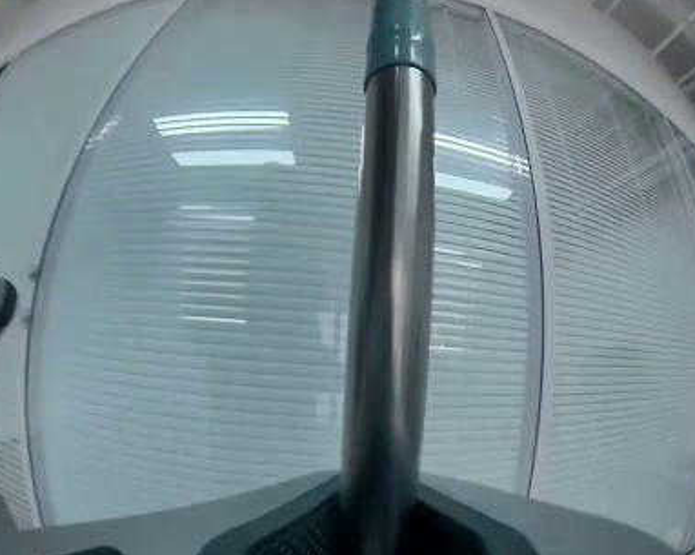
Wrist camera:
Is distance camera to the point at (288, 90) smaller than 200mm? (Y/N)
N
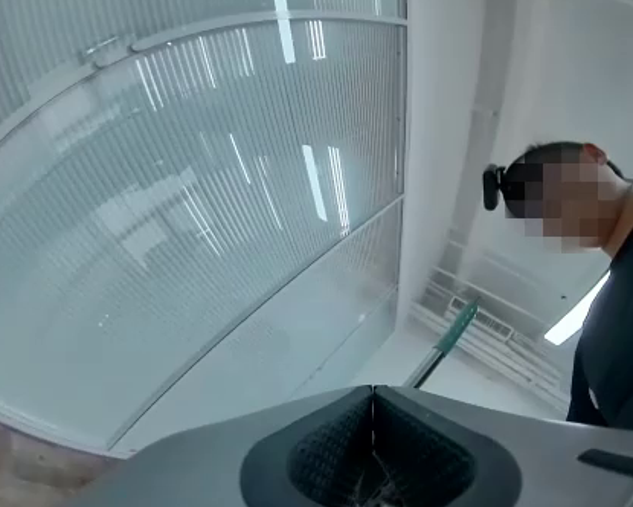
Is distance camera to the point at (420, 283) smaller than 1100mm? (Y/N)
N
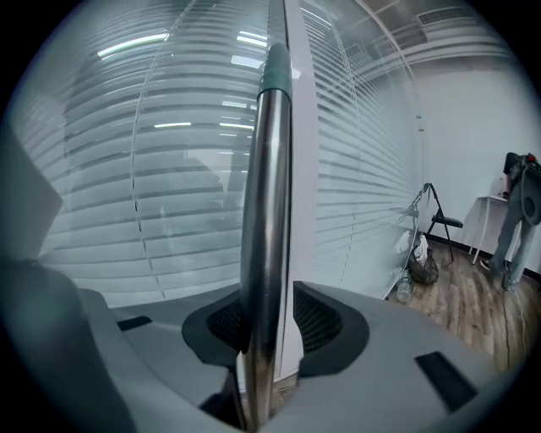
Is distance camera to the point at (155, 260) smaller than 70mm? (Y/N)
N
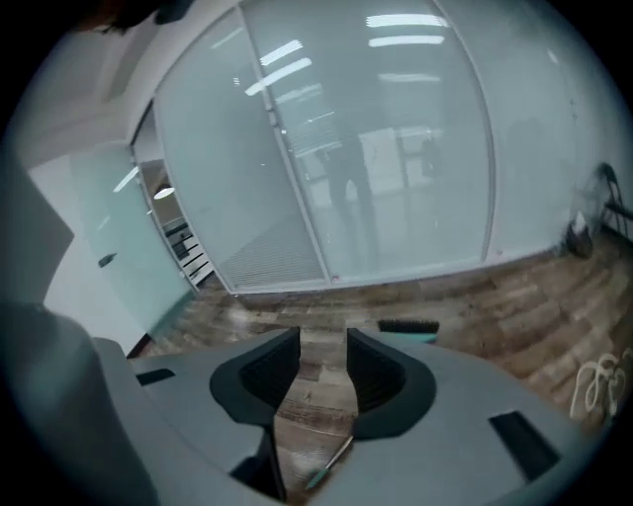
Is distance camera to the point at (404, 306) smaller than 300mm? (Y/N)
N
